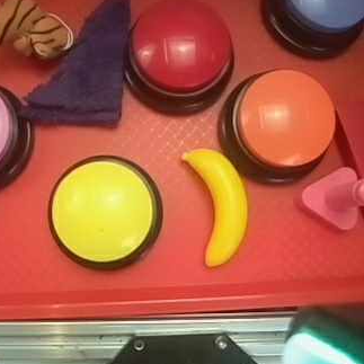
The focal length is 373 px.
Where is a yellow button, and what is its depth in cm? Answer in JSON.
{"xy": [105, 211], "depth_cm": 25.7}
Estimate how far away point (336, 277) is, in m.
0.291
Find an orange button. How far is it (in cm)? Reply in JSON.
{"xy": [285, 121], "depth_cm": 26.2}
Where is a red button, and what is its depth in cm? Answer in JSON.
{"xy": [181, 49], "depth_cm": 26.1}
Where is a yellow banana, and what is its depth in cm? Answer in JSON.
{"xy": [223, 206], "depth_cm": 27.6}
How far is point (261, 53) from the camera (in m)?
0.298
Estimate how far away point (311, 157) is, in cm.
26.5
